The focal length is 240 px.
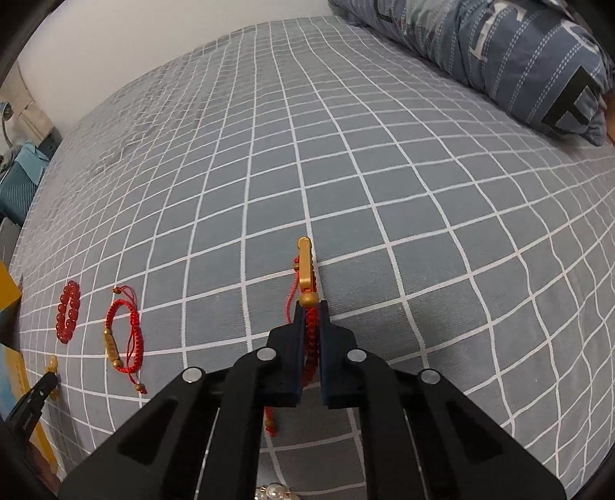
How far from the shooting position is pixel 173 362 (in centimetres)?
12.9

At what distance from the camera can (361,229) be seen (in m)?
0.16

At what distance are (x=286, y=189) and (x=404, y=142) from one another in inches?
5.06

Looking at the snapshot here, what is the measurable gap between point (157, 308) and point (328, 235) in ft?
0.47

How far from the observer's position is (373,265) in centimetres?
14.7

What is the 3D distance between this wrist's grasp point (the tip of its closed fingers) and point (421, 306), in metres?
0.06

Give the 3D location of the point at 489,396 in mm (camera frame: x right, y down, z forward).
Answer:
(107, 89, 94)

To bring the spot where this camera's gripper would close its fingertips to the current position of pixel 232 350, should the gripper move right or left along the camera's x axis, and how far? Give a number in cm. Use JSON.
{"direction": "left", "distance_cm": 5.2}

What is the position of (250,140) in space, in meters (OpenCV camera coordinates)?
(-0.076, -0.132, 0.253)

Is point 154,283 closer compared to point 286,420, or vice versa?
point 286,420

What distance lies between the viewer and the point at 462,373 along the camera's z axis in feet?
0.35

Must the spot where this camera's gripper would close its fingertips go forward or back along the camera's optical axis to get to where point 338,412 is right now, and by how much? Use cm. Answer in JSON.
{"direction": "back", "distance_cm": 2.1}

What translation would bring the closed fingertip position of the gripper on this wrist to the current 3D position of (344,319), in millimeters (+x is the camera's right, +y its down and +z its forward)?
(16, 4, 4)

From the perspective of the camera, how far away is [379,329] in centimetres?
12.8

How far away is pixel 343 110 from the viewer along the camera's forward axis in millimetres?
261

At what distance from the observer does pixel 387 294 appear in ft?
0.45

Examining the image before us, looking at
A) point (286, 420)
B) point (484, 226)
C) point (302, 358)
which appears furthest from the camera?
point (484, 226)

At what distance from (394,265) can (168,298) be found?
0.541 feet

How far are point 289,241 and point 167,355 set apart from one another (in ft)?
0.40

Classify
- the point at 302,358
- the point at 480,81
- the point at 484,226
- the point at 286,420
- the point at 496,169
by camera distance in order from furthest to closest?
the point at 480,81 > the point at 496,169 > the point at 484,226 > the point at 286,420 > the point at 302,358

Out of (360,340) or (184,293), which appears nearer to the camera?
(360,340)

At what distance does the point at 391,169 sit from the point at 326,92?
0.684 feet

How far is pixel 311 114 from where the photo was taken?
0.868 feet

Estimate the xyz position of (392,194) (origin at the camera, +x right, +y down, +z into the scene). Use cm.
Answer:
(6.1, -4.4, 17.4)

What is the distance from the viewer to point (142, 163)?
0.943ft

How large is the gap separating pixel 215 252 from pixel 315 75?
0.38 m
